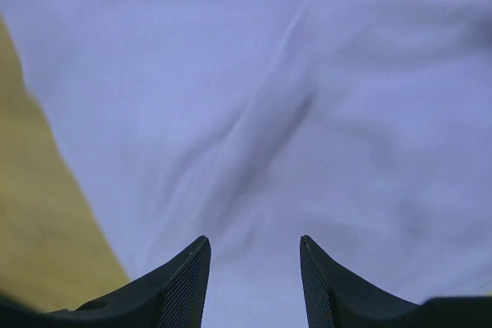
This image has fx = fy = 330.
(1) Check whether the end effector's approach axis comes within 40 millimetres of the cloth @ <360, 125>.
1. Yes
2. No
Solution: 2.
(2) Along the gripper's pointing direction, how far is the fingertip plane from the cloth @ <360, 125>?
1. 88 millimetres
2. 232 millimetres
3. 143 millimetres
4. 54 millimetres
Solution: 1.
